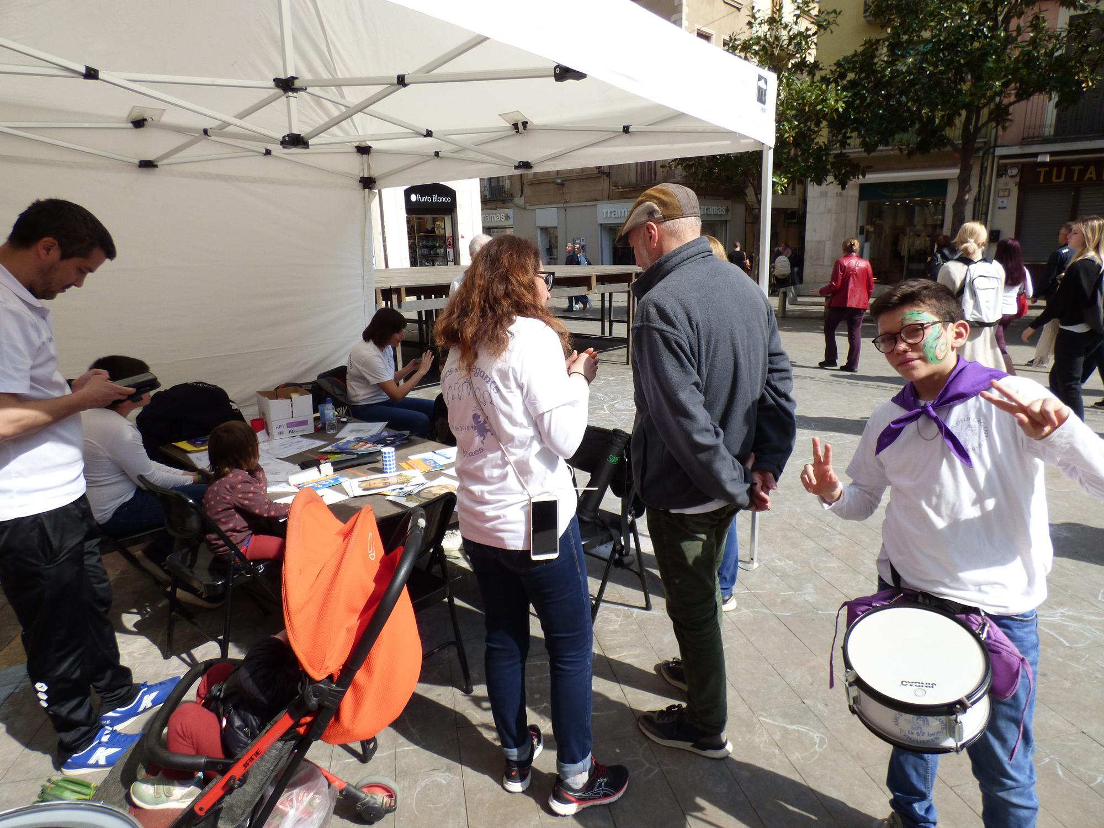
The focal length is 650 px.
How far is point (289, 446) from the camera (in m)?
4.008
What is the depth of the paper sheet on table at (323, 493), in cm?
313.7
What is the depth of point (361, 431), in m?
4.270
